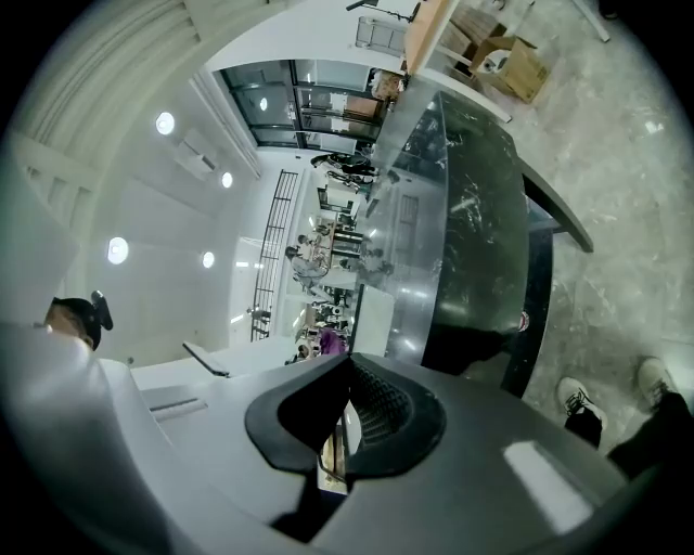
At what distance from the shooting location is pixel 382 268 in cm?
32.5

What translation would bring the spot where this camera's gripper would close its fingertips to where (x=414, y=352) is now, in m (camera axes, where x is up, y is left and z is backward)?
(-0.023, -0.070, -0.043)

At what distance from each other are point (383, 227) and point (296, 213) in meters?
6.420

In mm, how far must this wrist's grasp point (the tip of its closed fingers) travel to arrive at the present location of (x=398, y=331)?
114

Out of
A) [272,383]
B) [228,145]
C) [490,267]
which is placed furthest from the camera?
[228,145]

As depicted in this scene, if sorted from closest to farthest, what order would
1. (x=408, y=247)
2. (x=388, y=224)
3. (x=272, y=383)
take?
(x=272, y=383)
(x=408, y=247)
(x=388, y=224)

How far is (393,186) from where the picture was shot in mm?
316

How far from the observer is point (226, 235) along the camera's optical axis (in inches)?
195.35

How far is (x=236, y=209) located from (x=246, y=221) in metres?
0.592

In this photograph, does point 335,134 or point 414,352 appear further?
point 335,134

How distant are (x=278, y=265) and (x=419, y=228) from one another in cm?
634.2

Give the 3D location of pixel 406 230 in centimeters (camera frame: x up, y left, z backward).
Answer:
(6.7, -7.9, -22.6)

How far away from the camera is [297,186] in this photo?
5859 mm

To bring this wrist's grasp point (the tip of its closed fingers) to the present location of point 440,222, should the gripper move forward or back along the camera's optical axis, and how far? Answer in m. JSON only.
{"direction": "forward", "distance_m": 0.037}

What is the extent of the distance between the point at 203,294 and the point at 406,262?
636.3 centimetres

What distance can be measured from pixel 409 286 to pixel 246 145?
706.4 cm

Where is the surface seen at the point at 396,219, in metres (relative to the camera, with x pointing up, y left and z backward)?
(0.101, -0.080, -0.276)

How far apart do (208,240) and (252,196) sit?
8.156 ft

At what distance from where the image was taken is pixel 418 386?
0.063 m

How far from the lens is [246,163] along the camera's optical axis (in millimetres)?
4723

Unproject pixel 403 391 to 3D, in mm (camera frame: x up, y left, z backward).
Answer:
(-51, -23, -63)

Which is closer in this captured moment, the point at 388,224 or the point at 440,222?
the point at 440,222

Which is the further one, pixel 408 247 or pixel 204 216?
pixel 204 216

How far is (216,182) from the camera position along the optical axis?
3.958 metres

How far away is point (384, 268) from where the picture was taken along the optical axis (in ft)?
1.005

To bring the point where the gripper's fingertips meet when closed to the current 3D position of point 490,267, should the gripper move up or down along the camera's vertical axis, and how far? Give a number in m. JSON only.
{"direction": "up", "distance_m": 0.063}

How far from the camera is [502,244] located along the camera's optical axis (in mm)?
143
